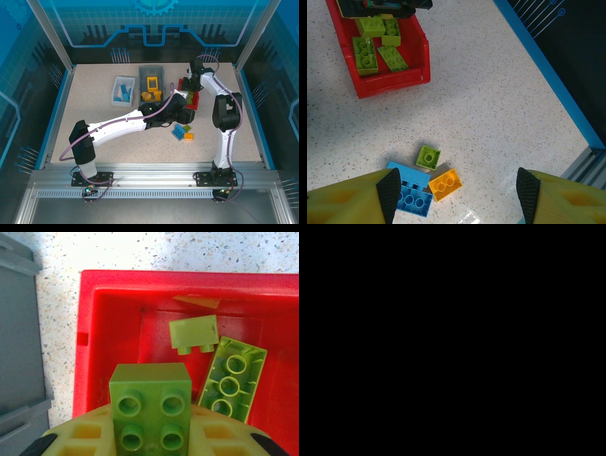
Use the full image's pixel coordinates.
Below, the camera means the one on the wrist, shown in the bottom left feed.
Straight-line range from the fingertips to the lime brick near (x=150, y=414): 2.4 cm.
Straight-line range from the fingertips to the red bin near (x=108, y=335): 5.0 cm.
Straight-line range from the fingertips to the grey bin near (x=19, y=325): 15.3 cm.
